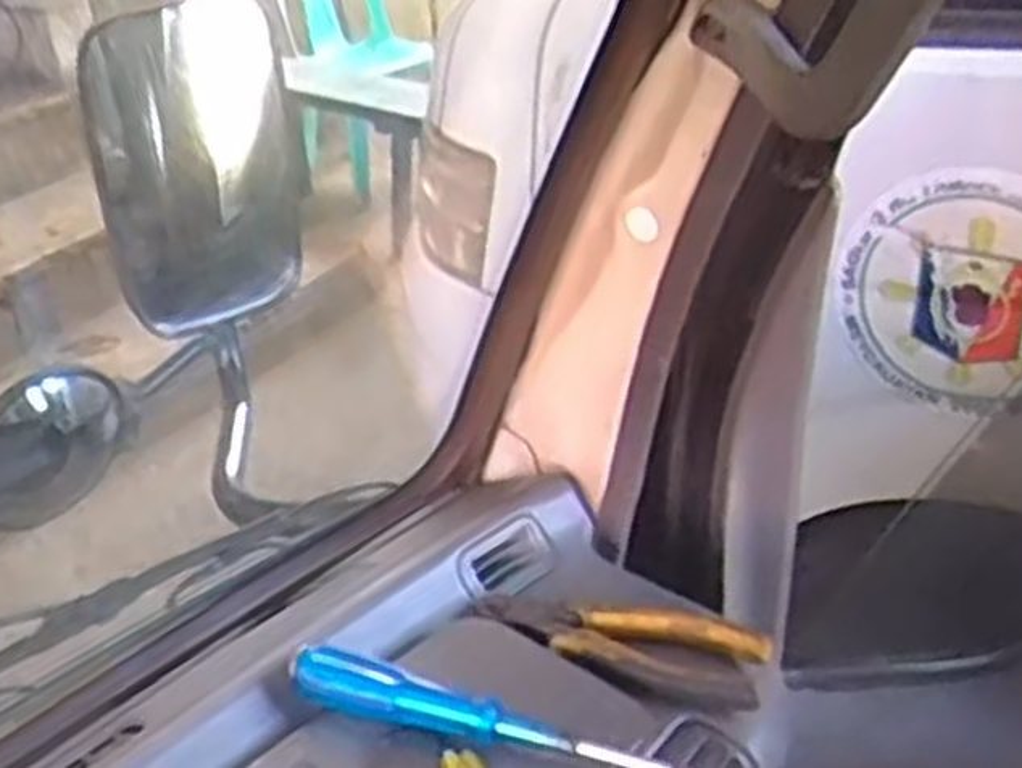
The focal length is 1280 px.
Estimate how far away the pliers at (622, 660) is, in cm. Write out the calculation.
Opposite edges: (470, 608), (753, 679)
True span parallel to the image plane ≈ 15.2 cm
Span in the image = √((753 − 470)² + (679 − 608)²) = 292 px
Distance from the camera = focal length × true span ÷ span in the image = 1280 × 15.2 ÷ 292 = 66.6 cm
